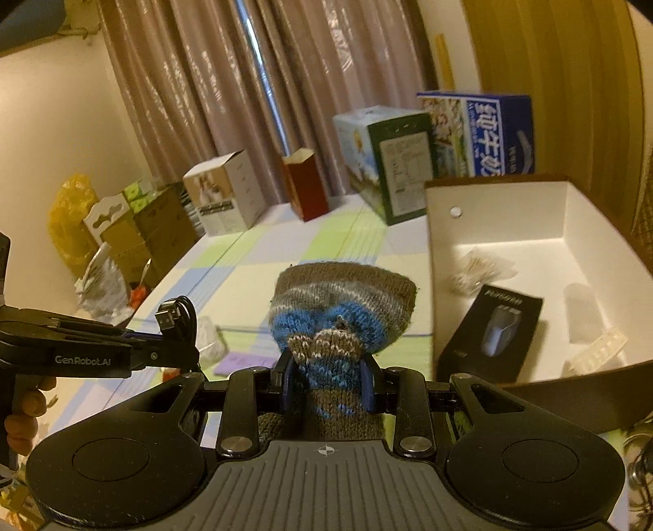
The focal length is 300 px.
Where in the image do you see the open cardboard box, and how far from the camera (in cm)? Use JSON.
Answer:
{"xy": [527, 229], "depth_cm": 40.7}

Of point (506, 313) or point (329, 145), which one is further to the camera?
point (329, 145)

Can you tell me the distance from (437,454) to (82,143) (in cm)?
213.8

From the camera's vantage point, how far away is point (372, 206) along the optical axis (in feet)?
2.075

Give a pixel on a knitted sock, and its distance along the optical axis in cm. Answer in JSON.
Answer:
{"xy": [342, 304], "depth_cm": 14.0}

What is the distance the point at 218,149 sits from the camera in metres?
1.524

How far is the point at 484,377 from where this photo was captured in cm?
23.2

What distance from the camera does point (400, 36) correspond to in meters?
1.009

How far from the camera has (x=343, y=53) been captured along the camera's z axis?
1.100 m

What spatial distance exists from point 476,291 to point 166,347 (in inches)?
14.17

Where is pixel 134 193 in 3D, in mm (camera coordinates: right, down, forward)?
(-982, -461, 1305)

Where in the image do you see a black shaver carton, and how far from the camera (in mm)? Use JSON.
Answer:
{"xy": [492, 333], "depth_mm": 264}

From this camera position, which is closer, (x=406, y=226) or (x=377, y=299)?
(x=377, y=299)

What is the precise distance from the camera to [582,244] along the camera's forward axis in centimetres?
32.4

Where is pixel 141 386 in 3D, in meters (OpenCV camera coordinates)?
(-0.289, 0.160, 0.396)

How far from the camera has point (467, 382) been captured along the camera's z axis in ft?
0.271

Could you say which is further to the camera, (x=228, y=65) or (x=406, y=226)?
(x=228, y=65)

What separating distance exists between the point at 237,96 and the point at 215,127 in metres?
0.215

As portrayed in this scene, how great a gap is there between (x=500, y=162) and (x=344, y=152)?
387mm

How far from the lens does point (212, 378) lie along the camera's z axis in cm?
38.0
